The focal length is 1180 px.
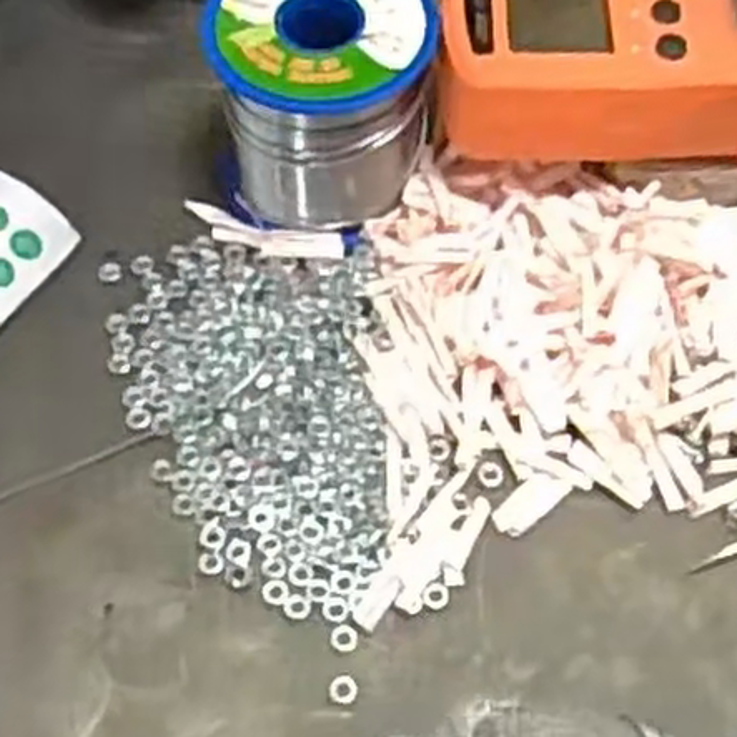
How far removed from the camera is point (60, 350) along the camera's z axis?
34.8cm

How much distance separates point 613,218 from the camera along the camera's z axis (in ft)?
1.173

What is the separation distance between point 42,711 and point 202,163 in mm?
183

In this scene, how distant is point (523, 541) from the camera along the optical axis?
0.320m

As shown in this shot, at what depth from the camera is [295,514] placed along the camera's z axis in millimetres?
321

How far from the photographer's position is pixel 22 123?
0.399m

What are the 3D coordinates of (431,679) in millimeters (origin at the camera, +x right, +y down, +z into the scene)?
(16, 80, 299)

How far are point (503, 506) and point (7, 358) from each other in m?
0.151

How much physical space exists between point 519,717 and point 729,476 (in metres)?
0.166

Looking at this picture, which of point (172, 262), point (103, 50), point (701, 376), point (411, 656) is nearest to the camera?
point (411, 656)

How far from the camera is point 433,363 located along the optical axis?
0.337 m

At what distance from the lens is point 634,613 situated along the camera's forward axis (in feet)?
1.024

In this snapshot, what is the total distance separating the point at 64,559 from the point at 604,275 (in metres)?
0.170

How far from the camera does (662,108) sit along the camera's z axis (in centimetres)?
33.1

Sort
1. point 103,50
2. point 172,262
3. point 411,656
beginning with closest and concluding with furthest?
point 411,656
point 172,262
point 103,50

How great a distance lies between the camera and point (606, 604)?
313 millimetres

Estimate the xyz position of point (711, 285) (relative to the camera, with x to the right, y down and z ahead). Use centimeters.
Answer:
(9.9, -2.4, 34.7)

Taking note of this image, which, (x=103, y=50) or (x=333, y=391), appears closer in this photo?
(x=333, y=391)

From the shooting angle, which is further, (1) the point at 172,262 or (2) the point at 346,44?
(1) the point at 172,262

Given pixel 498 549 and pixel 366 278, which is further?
pixel 366 278

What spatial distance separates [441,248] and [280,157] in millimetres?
56

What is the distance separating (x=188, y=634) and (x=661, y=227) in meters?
0.181

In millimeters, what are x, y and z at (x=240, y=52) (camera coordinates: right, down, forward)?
(-36, -87, 332)
